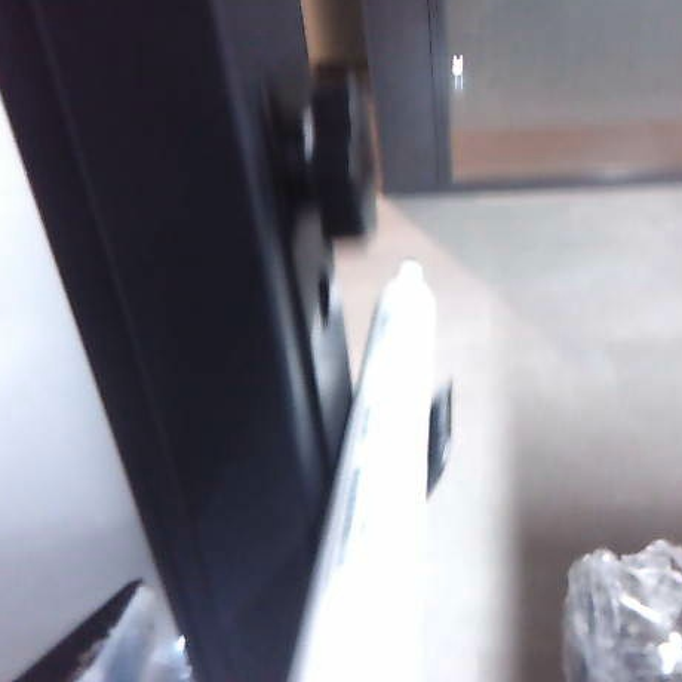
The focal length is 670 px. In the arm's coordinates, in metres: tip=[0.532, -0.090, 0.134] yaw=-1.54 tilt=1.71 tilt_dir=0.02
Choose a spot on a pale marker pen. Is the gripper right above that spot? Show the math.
Pale marker pen: pixel (378, 447)
Spot straight below the gripper: (360, 586)
Gap right in the image ~ 0.002 m
Gap up in the image ~ 0.020 m
Image right, in the arm's axes = (cos(yaw), sin(yaw)) = (cos(-1.54), sin(-1.54)) = (0.031, -1.000)
Image up, in the arm's axes = (-sin(yaw), cos(yaw)) = (1.000, 0.031)
Move = gap right * image right + gap up * image up = 0.002 * (0.031, -1.000) + 0.020 * (1.000, 0.031) = (0.020, -0.001) m
Goal = tip + move = (0.532, -0.090) + (0.020, -0.001) = (0.552, -0.091) m
Distance to move = sqrt(0.020**2 + (-0.001)**2) = 0.02002 m
Lined up (within 0.02 m)? 0.02002 >= 0.02, so no
